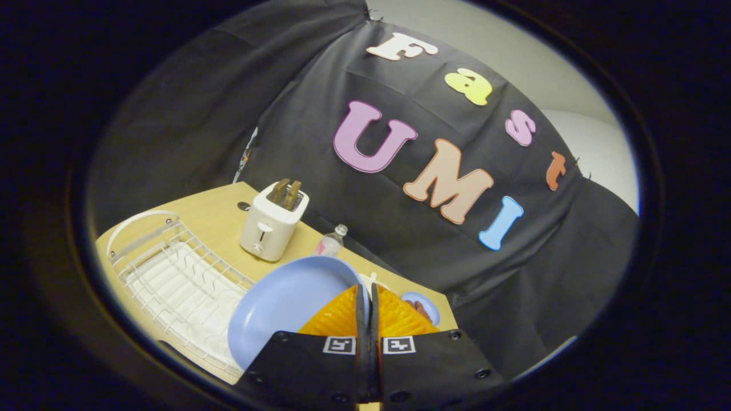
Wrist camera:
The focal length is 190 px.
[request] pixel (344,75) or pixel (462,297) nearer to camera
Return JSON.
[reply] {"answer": "pixel (344,75)"}
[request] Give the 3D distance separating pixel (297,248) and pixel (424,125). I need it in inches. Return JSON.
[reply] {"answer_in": 29.9}
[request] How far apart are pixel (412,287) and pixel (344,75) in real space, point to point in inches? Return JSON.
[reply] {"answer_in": 45.8}
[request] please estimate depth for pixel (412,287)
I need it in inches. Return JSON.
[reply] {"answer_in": 29.5}
